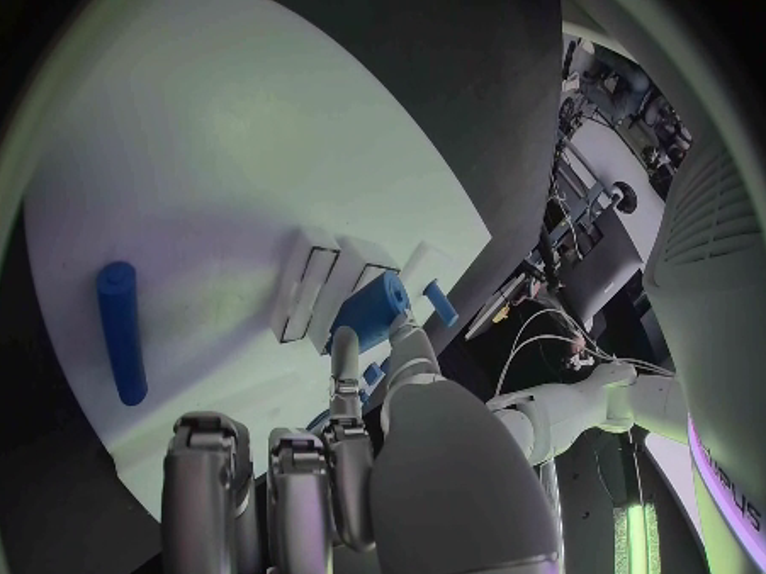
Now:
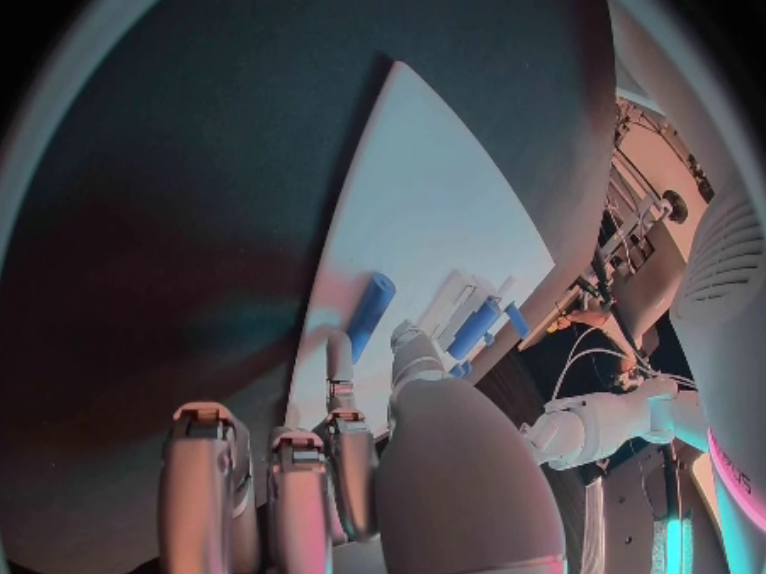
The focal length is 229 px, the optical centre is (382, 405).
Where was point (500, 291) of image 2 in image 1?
[405, 266]
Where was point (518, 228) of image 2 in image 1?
[415, 168]
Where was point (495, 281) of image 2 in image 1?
[393, 253]
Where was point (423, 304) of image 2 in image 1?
[257, 297]
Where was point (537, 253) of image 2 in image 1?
[460, 219]
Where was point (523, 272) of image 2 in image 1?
[443, 245]
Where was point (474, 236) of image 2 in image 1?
[317, 174]
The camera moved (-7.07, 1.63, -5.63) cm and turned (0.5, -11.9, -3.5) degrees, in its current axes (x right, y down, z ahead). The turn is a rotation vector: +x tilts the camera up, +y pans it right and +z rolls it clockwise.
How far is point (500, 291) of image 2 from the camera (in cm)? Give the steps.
In image 1: (405, 266)
Lens distortion: too large to triangulate
Estimated depth ≈ 23.0 cm
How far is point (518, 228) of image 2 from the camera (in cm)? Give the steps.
In image 1: (415, 168)
Lens distortion: too large to triangulate
Estimated depth ≈ 15.4 cm
